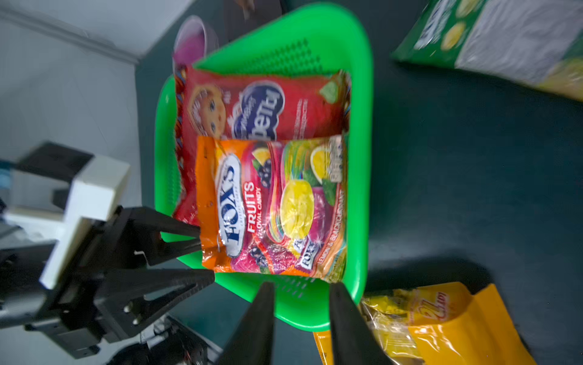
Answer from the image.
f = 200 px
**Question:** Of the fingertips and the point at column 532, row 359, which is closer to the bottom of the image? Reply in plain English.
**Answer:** The point at column 532, row 359 is nearer the bottom of the image than the fingertips.

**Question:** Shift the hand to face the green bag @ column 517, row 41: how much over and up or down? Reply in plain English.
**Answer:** I'd say 16.7cm to the right and 10.6cm up.

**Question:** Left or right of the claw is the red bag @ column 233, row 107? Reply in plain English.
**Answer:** Left.

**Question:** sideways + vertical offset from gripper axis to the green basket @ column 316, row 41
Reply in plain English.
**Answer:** 1.7cm to the right and 11.0cm up, then it's aligned.

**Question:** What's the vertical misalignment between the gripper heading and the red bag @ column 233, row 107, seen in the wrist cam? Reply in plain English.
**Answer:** Moving 5.3cm up aligns it.

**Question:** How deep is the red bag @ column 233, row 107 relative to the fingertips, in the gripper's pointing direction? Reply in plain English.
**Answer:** 17.3cm along the approach axis.

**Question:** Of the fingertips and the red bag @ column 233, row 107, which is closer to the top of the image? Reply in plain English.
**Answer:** The red bag @ column 233, row 107 is nearer the top of the image than the fingertips.

